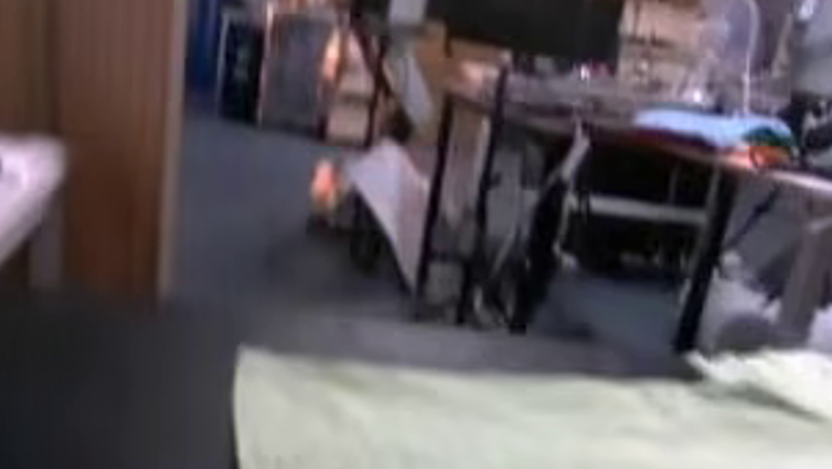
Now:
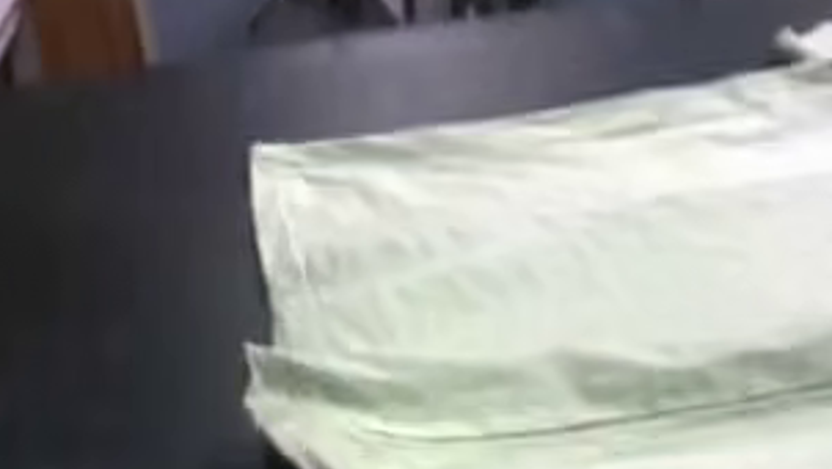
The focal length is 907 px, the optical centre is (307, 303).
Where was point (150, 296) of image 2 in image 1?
out of view
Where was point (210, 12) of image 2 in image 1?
[234, 232]
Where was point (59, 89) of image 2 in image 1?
[64, 299]
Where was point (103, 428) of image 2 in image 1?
out of view
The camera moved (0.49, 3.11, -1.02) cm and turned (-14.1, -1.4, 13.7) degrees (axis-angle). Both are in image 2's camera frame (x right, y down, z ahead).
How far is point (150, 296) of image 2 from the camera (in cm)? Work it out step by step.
In image 1: out of view, so can't triangulate
Estimated depth ≈ 39.2 cm
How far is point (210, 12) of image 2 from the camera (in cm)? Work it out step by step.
In image 1: (234, 232)
Lens distortion: small
Corrected for the turn = (234, 232) rotated by (14.1, 1.4, -13.7) degrees = (210, 19)
Shift in y = 19 − 12 = 7 px, too small to triangulate
Estimated depth ≈ 364.9 cm
